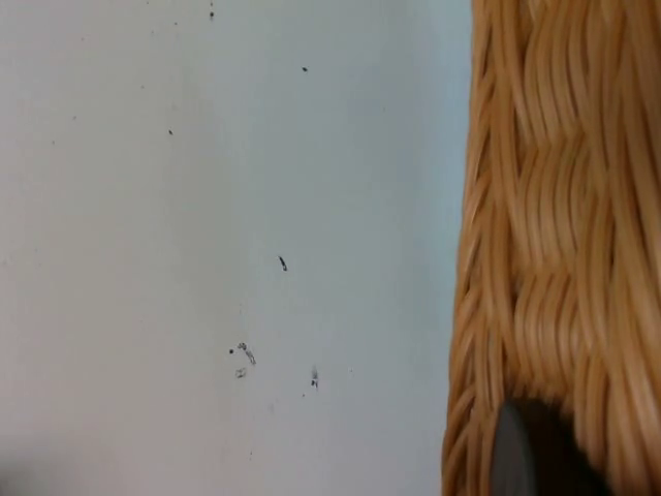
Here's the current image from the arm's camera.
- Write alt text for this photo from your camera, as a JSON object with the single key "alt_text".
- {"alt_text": "Close-up of a tan woven wicker object beside a pale surface marked with small dark specks"}
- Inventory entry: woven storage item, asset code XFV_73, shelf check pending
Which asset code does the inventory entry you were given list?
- XFV_73
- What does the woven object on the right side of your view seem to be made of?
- Wicker or rattan-like strands
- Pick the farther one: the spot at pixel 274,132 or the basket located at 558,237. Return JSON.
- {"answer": "spot at pixel 274,132"}
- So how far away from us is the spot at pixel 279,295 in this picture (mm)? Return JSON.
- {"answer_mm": 278}
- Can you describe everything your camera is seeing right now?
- A pale, smooth surface with scattered dark specks and scuffs fills most of the view. A tan woven object, which looks like a wicker basket, runs down the right side, with a dark, blurry shape in front of it near the bottom. Another dark blur shows at the bottom-left corner.
